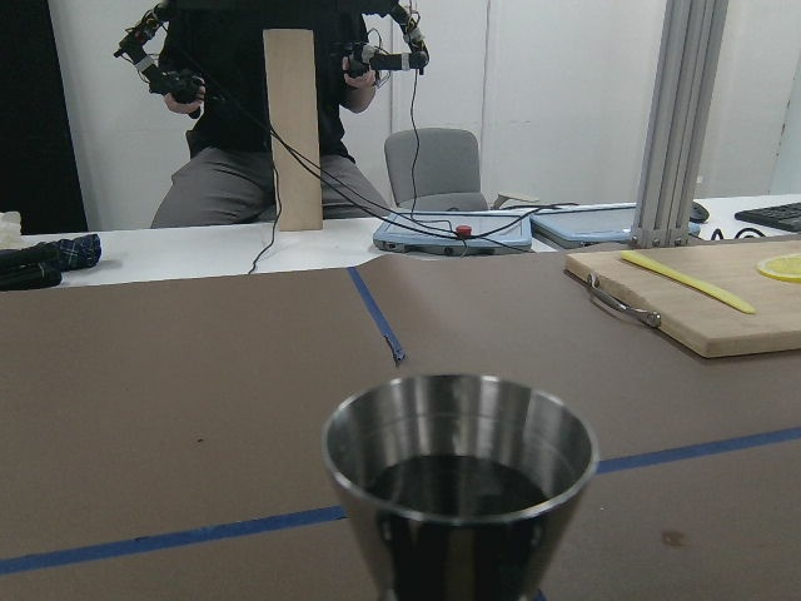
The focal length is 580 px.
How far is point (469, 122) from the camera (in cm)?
259.6
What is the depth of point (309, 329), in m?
0.51
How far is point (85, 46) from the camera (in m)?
2.09
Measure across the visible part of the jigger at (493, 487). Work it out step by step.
Actual size ~ 6.7 cm
Edges: (333, 487), (586, 487)
Apparent size = 586 - 333 = 253 px
